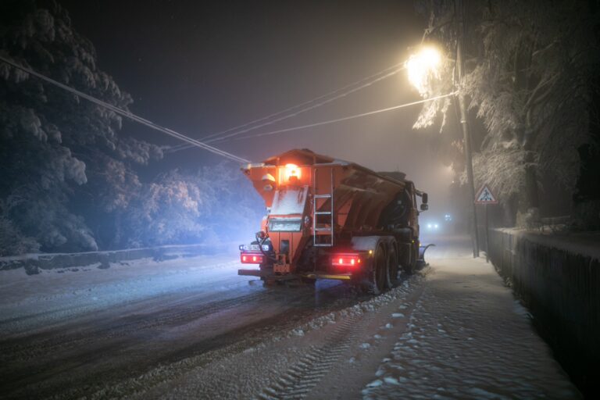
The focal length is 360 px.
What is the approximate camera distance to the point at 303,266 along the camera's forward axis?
848 centimetres

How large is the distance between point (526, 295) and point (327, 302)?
429 centimetres

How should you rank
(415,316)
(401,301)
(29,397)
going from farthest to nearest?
(401,301)
(415,316)
(29,397)

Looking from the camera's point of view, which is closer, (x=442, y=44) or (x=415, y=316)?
(x=415, y=316)

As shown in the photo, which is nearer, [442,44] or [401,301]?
[401,301]

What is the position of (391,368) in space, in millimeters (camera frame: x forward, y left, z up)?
(3752, -963, -1765)

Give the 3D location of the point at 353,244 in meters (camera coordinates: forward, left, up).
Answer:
(8.60, -1.29, -1.06)

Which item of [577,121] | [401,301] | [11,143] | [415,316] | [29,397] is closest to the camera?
[29,397]

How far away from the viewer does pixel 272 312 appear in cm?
710

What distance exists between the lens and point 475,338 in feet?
15.2

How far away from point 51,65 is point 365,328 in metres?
15.4

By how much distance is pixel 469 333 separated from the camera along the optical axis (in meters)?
4.85

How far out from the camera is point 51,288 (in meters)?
9.77

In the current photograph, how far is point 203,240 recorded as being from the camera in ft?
80.7

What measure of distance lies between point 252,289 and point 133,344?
4.72 meters

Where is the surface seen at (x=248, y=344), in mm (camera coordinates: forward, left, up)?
(5043, 732, -2031)

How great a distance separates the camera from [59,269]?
11828mm

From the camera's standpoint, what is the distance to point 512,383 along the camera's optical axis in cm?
326

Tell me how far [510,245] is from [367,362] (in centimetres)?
830

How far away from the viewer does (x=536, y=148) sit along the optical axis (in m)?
14.1

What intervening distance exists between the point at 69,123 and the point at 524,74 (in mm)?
18595

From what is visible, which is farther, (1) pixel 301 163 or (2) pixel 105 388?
(1) pixel 301 163

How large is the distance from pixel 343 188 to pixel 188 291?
16.5ft
